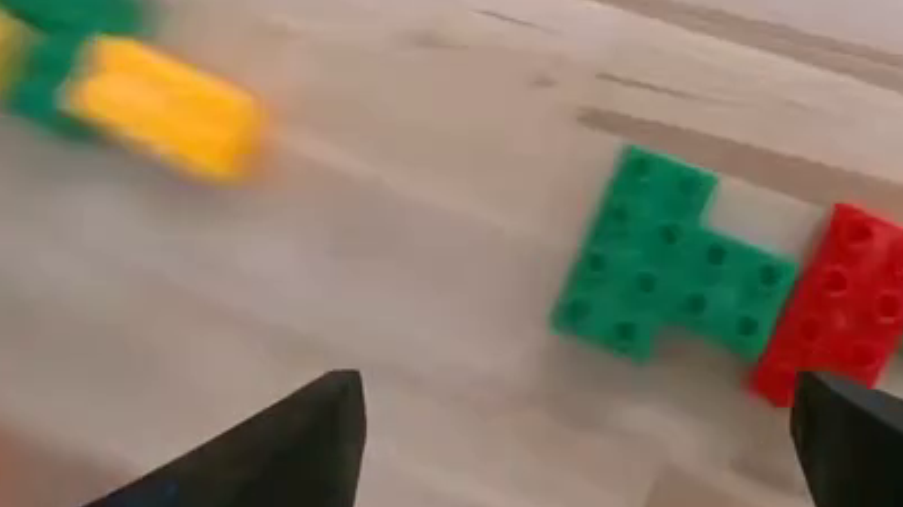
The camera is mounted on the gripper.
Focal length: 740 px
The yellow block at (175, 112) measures 3.3 cm across.
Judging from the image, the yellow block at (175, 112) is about 7.2 cm long.
